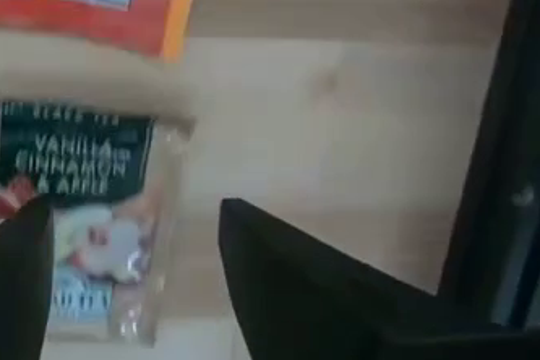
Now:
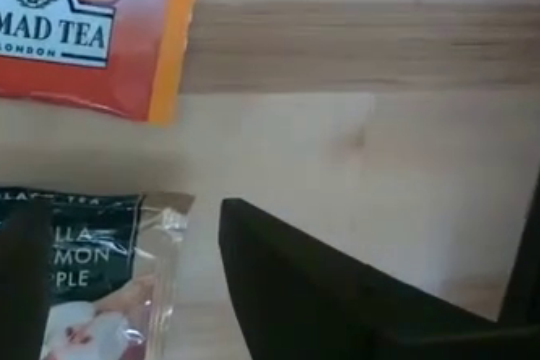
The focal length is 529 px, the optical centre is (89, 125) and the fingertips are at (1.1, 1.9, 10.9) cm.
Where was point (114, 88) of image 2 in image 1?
[135, 26]
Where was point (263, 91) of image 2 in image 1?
[254, 36]
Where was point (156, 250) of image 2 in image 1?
[164, 168]
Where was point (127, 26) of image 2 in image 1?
out of view
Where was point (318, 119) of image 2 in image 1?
[296, 62]
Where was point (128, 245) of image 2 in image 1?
[141, 161]
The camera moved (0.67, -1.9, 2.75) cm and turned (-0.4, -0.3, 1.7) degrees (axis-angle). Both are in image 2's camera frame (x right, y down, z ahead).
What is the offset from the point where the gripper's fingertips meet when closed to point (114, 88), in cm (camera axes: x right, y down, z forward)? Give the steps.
Same point in image 1: (135, 26)
Lens distortion: small
With the camera's turn undone = (135, 26) rotated by (0.4, 0.3, -1.7) degrees = (135, 21)
Disparity in y = 21 - 88 = -67 px
Pixels from centre = 21 - 125 = -104 px
Depth = (focal length · move down - pixels from centre · move ahead) / disparity = (529 · (-1.9) - (-104) · 2.75) / (-67) = (-1005.1 - (-286)) / (-67) = -719.1 / (-67) = 10.7 cm
Right of the camera = (x - centre x) · depth / focal length = (114 - 89) · 10.7 / 529 = 0.5 cm
Down from the camera = (y - centre y) · depth / focal length = (88 - 125) · 10.7 / 529 = -0.7 cm
Offset = (right, down, depth) - fingertips = (0.5, -0.7, 10.7) - (1.1, 1.9, 10.9) = (-0.6, -2.6, -0.2) cm
Between the fingers? no
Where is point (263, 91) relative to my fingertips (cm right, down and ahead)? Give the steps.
Same point in image 1: (254, 36)
Lens distortion: small
With the camera's turn undone = (254, 36) rotated by (0.4, 0.3, -1.7) degrees = (254, 27)
Disparity in y = 27 - 91 = -64 px
Pixels from centre = 27 - 125 = -98 px
Depth = (focal length · move down - pixels from centre · move ahead) / disparity = (529 · (-1.9) - (-98) · 2.75) / (-64) = (-1005.1 - (-269.5)) / (-64) = -735.6 / (-64) = 11.5 cm
Right of the camera = (x - centre x) · depth / focal length = (263 - 89) · 11.5 / 529 = 3.8 cm
Down from the camera = (y - centre y) · depth / focal length = (91 - 125) · 11.5 / 529 = -0.7 cm
Offset = (right, down, depth) - fingertips = (3.8, -0.7, 11.5) - (1.1, 1.9, 10.9) = (2.7, -2.6, 0.6) cm
Between the fingers? no
